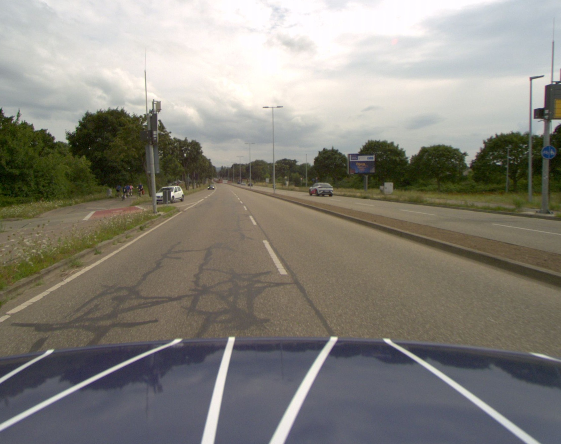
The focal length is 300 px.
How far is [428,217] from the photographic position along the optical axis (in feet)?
53.9

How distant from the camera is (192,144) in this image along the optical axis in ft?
176

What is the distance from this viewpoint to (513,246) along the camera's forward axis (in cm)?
905

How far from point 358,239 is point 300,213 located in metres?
7.60

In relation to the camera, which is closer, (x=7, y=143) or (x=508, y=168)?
(x=7, y=143)

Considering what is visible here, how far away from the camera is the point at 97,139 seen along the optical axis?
1511 inches

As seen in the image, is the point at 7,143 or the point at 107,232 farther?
the point at 7,143

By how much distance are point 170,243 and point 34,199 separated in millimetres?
20659

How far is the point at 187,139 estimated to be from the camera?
173 ft

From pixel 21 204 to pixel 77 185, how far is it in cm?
719

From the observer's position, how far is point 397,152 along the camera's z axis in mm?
70128

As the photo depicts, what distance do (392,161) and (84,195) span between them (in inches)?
2434

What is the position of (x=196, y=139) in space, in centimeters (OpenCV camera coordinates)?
(-1632, -1575, 5520)

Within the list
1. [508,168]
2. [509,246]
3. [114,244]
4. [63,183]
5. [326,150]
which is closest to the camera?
[114,244]

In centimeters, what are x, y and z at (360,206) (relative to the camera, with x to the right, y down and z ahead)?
(549, -120, 2279)

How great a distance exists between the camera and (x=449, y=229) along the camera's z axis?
39.5ft

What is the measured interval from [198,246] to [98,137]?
37.3m

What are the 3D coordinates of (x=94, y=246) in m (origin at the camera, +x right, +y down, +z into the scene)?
(-4.33, 0.59, 6.51)

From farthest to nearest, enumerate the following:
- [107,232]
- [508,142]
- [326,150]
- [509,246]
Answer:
[326,150] > [508,142] > [509,246] > [107,232]

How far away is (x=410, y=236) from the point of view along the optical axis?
30.5ft

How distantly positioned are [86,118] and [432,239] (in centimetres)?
4380

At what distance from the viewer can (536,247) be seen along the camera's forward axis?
8.99m

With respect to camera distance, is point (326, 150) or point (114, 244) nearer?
point (114, 244)
